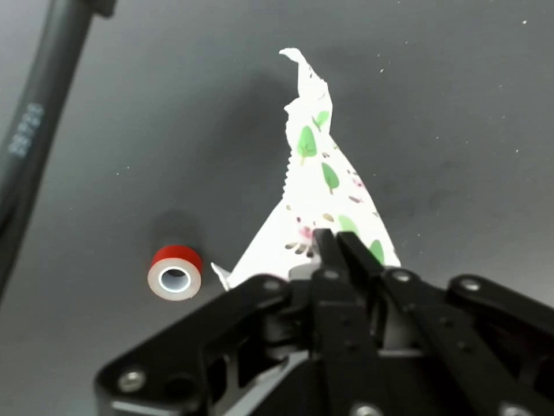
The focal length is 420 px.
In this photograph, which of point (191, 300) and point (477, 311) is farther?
point (191, 300)

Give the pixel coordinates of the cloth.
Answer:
(313, 190)

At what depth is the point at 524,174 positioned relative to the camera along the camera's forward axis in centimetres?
43.1

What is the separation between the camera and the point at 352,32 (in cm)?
35.3

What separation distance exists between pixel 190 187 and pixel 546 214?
0.371 metres

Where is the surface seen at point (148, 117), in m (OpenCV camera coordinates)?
(-0.113, -0.079, 0.367)

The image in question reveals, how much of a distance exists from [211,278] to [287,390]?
0.374m

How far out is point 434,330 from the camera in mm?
96

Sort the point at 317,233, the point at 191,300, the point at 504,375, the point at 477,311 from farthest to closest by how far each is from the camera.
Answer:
the point at 191,300, the point at 317,233, the point at 477,311, the point at 504,375

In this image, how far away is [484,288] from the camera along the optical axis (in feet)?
0.401

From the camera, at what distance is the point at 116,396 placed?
3.09 inches

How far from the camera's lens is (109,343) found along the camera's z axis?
0.481 m

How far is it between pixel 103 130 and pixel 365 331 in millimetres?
337

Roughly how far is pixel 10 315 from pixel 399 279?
468mm

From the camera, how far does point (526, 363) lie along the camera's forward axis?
4.25 inches

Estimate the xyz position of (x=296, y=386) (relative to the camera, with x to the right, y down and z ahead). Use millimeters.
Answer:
(4, 36, 86)

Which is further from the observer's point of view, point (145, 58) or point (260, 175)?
point (260, 175)

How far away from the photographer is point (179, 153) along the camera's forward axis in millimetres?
385
